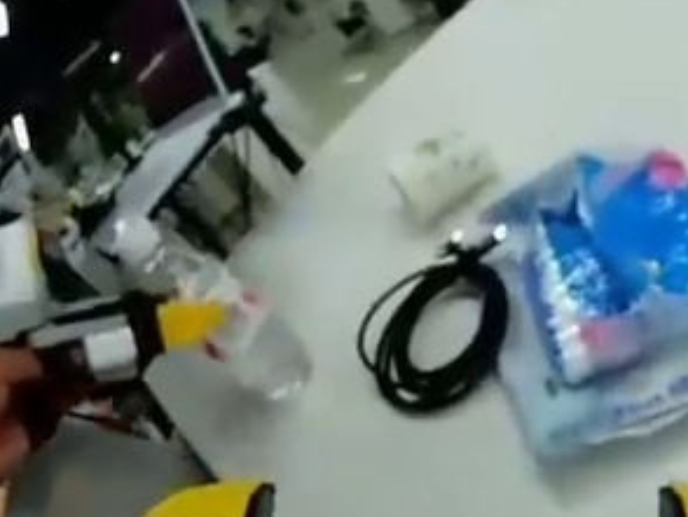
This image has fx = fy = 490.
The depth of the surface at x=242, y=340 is 34 cm.
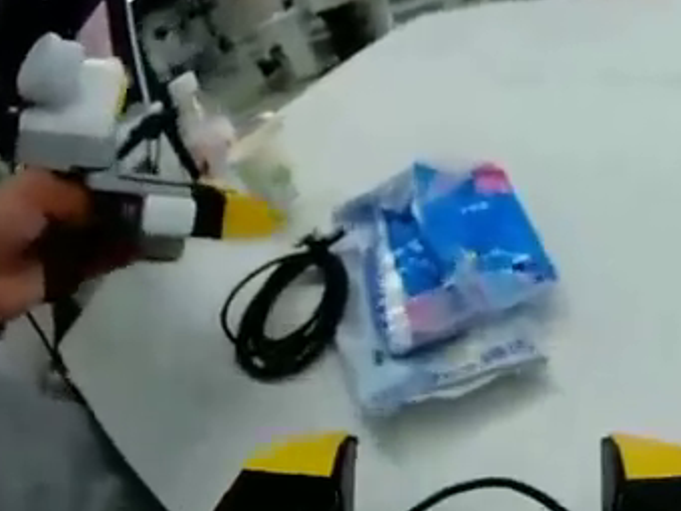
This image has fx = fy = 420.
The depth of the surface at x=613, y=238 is 24 cm.
